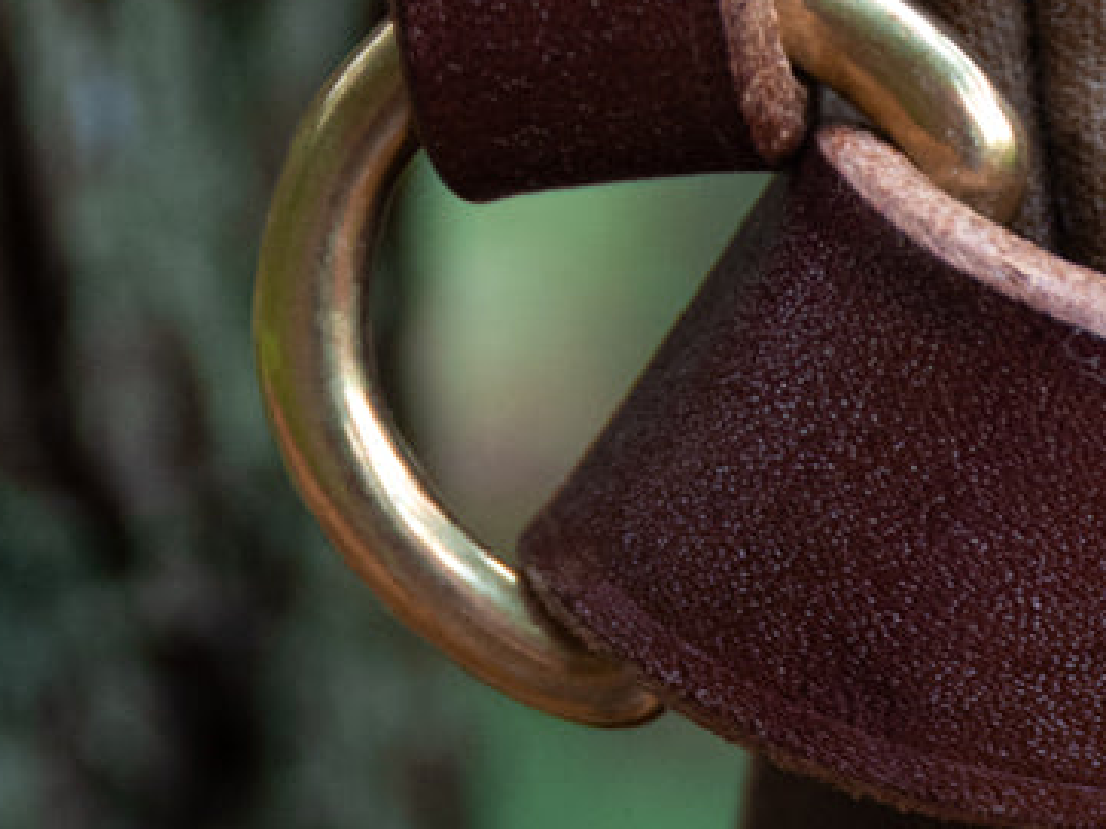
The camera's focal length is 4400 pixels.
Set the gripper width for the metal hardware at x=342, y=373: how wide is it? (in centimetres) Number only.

5.0

